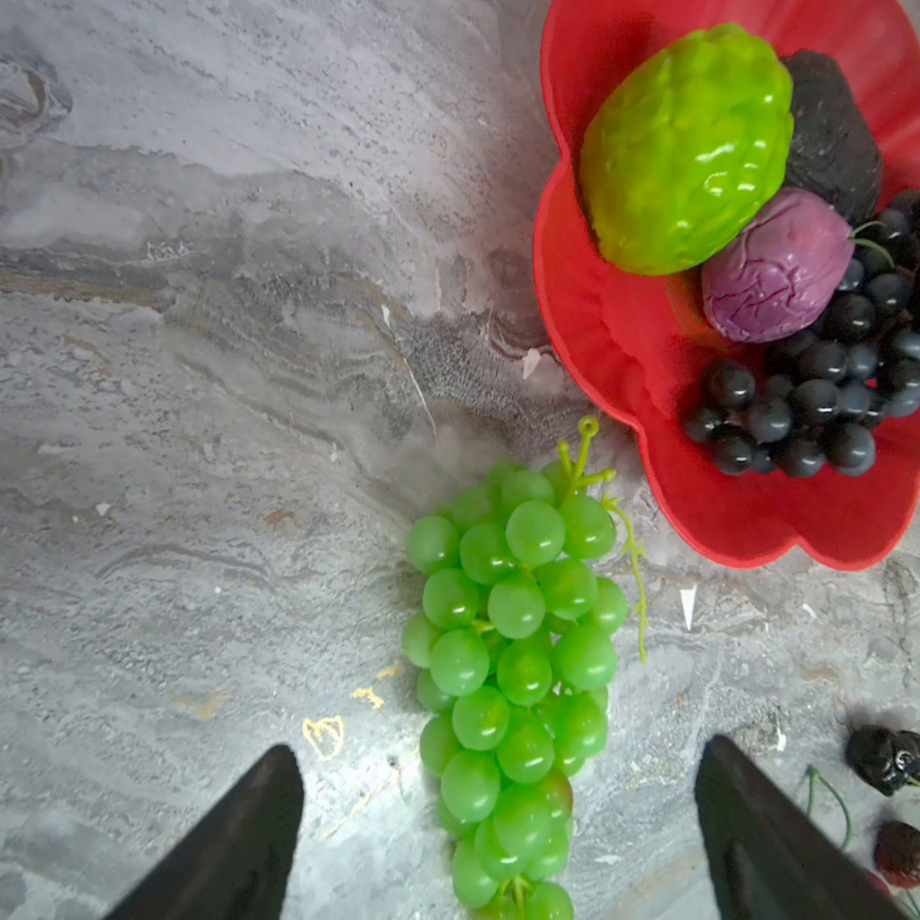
Query: Right or left — which way should the gripper go to back away from the red fruit bowl at <632, 336>?
Result: left
Query: In the camera view, which horizontal direction from the gripper is the small purple ball at <770, 279> in?
Result: right
Query: State whether the bumpy lime-green ball at <684, 155> appears to the right or left of the fingertips in the image.
Result: right
Query: is the red fruit bowl at <632, 336> down or up from the bumpy lime-green ball at <684, 155> in the photo? one word answer
Result: down
